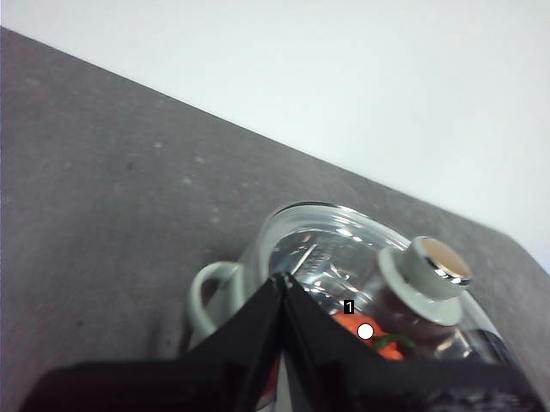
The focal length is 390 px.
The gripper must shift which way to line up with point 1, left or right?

Hmm, right.

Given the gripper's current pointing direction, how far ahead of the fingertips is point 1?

Roughly 16.9 cm.

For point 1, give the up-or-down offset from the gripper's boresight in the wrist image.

That's 15.1 cm down, gripper frame.

